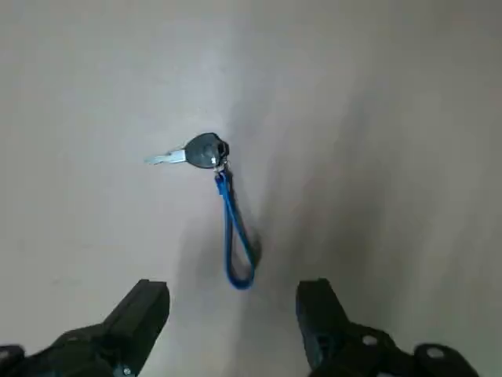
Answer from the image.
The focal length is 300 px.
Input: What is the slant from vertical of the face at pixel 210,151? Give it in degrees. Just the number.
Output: 68
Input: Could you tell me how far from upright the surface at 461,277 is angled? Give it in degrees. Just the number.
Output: 90
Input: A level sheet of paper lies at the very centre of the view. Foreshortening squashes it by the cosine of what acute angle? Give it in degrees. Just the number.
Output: 6
